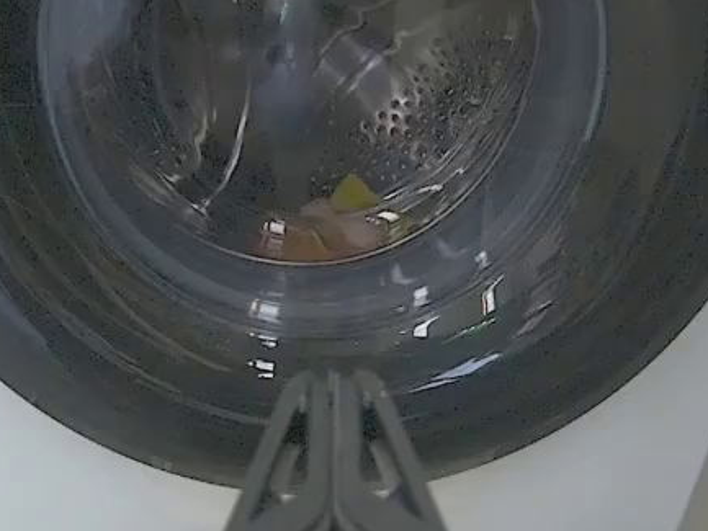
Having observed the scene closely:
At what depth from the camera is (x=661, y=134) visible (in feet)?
1.462

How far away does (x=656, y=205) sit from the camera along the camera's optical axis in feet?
1.500

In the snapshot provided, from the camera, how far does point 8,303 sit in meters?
0.453

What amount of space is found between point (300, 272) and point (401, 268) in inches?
2.62

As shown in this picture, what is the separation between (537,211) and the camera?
0.492 metres

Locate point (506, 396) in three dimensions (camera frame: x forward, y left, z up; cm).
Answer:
(49.3, -9.5, -8.2)

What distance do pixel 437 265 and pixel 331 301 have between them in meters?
0.075

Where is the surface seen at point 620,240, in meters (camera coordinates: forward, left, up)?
(0.465, -0.153, 0.013)

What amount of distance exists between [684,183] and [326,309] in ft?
0.759

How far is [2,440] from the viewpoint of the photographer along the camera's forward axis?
526 mm

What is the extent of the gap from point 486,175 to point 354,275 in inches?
4.21

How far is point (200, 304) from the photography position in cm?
50.8

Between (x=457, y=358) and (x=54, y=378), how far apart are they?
0.243 metres

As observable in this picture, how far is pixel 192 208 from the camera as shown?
0.507 meters

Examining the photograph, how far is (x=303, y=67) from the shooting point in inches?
18.90

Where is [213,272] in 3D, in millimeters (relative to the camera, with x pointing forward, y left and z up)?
(521, 91, -6)

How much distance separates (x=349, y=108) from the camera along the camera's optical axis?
0.491 meters

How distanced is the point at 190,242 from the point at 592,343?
0.258 metres
